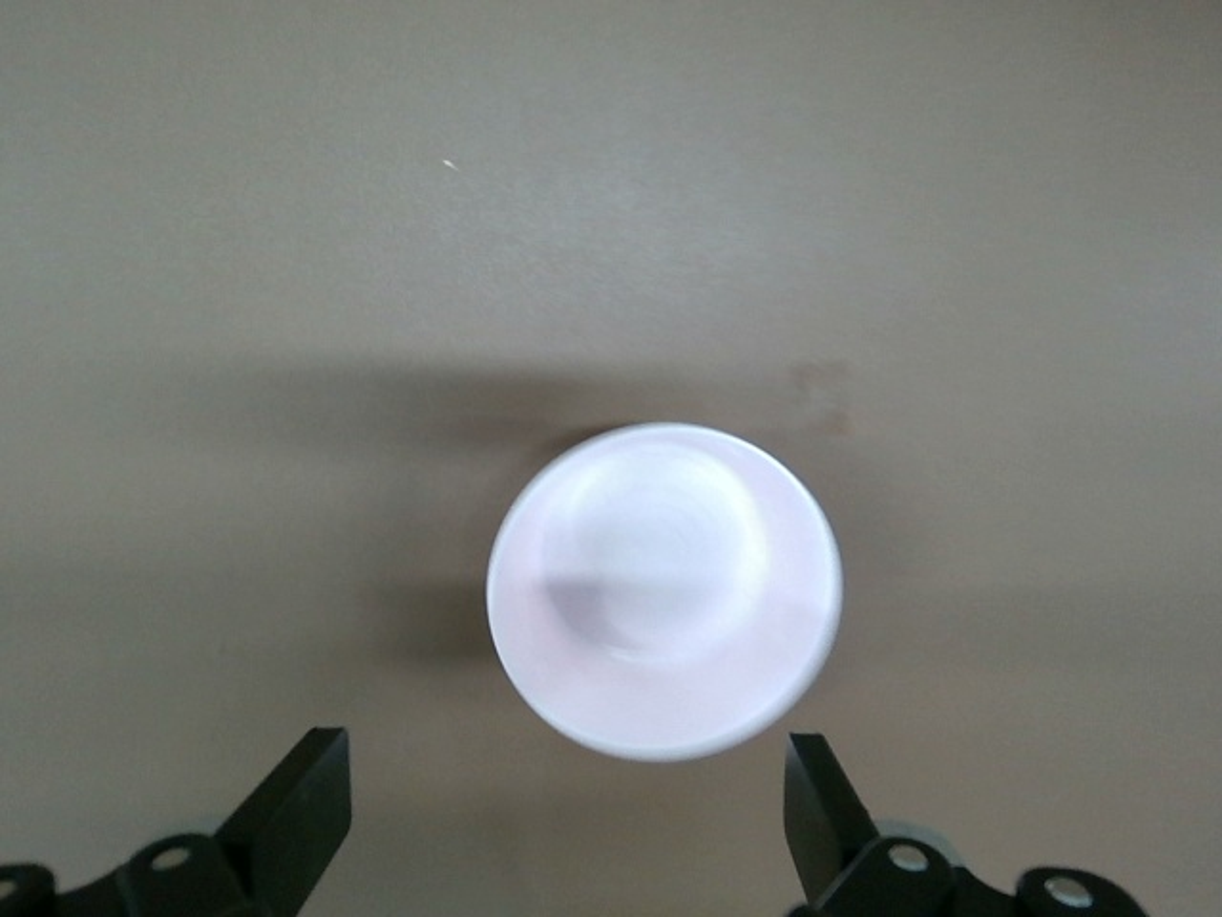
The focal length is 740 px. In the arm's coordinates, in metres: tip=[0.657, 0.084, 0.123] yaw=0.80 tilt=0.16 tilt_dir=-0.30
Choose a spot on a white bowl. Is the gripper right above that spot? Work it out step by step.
White bowl: pixel (663, 568)
Going straight down, the gripper lands at: (566, 546)
Offset right in the picture ≈ 0.039 m
Offset up in the picture ≈ -0.010 m
Picture right, in the arm's axes = (cos(yaw), sin(yaw)) = (cos(0.80), sin(0.80)) = (0.697, 0.717)
Picture up, in the arm's axes = (-sin(yaw), cos(yaw)) = (-0.717, 0.697)
Move = offset right * picture right + offset up * picture up = 0.039 * (0.697, 0.717) + (-0.010) * (-0.717, 0.697) = (0.034, 0.021) m
Target = tip + move = (0.657, 0.084) + (0.034, 0.021) = (0.691, 0.105) m
Length of the move = sqrt(0.034^2 + 0.021^2) = 0.040 m
Lined up (within 0.02 m)? 0.040 >= 0.02, so no
